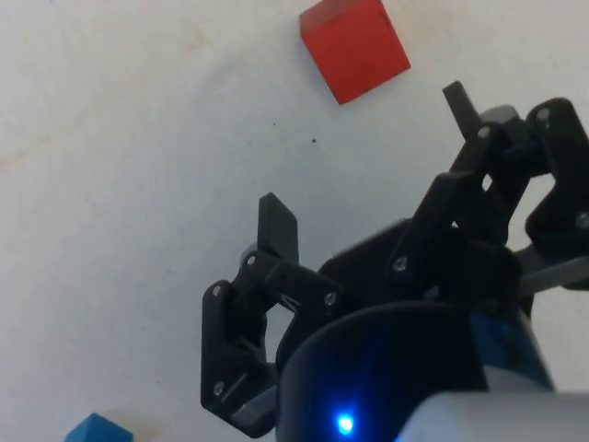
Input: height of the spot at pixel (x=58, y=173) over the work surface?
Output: Its height is 0.0 inches.
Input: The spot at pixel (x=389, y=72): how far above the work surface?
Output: Its height is 2.0 inches.
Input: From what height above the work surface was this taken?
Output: The camera is at 15.0 inches.
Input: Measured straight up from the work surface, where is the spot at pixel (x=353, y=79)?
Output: Its height is 1.9 inches.
